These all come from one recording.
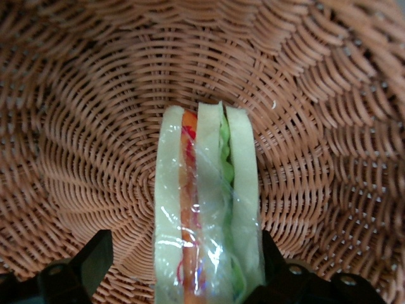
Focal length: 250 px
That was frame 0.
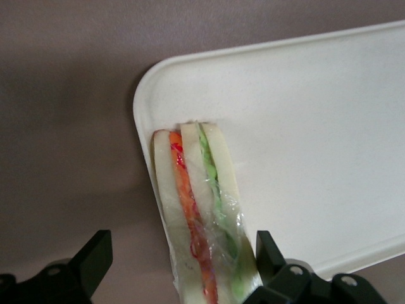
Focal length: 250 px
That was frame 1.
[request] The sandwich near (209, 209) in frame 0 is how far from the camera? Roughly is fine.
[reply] I'd say 11 cm.
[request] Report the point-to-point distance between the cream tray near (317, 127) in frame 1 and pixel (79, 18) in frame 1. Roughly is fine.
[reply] My estimate is 19 cm.
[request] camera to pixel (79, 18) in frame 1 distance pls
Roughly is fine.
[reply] Roughly 14 cm from the viewpoint.
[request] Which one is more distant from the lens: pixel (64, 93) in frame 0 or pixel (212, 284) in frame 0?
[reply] I think pixel (64, 93) in frame 0.
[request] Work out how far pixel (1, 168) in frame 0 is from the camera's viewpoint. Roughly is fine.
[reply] Roughly 17 cm from the viewpoint.
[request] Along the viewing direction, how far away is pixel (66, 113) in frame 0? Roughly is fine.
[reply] Depth: 16 cm.
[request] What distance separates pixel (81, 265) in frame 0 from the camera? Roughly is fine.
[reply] Around 11 cm.
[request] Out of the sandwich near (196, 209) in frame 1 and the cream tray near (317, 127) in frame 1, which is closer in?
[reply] I'd say the sandwich.
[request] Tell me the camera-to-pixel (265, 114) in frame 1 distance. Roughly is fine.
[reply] I'd say 19 cm.
